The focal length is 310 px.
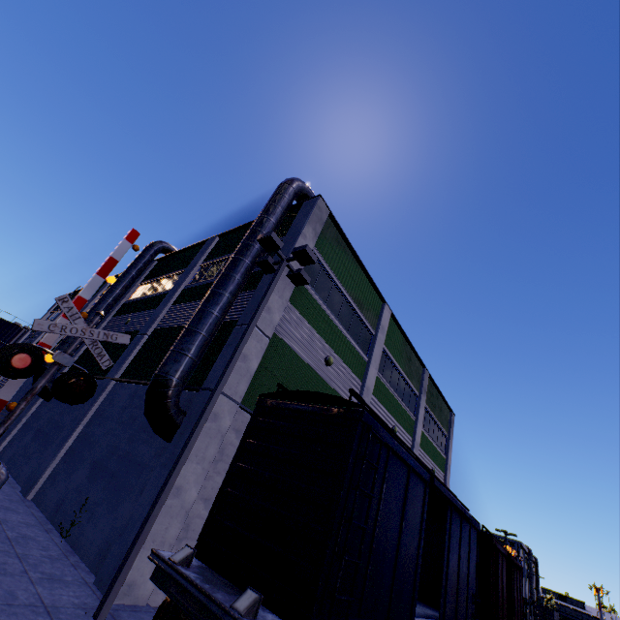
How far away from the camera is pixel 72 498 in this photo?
10.3m

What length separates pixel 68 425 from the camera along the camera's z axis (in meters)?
14.1

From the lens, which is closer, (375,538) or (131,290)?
(375,538)

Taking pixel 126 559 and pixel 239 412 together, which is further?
pixel 239 412

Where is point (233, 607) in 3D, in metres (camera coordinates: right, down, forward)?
(-1.05, 4.12, 4.29)

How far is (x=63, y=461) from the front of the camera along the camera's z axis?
12203mm

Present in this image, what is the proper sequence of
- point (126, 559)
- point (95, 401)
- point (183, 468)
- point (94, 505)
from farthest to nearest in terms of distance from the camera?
point (95, 401), point (94, 505), point (183, 468), point (126, 559)

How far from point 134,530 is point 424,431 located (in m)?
20.6

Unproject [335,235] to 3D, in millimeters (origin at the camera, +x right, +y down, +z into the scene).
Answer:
(1304, -3763, 15742)

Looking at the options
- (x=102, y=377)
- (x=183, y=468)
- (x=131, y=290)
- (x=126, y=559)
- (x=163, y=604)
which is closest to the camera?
(x=163, y=604)

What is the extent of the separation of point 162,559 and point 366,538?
3.66 metres

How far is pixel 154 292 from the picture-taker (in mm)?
20297

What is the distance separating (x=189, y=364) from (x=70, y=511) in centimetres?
614

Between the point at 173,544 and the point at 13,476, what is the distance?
1164 centimetres

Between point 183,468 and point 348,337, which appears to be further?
point 348,337

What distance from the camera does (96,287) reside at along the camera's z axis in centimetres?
773

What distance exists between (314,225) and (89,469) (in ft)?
41.6

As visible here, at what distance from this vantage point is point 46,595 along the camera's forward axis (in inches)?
237

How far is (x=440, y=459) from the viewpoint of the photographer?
2542cm

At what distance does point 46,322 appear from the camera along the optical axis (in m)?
6.80

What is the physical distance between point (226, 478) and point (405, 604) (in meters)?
4.87

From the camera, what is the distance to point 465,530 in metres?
11.1

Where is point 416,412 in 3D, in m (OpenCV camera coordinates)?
(7.59, 7.31, 22.17)
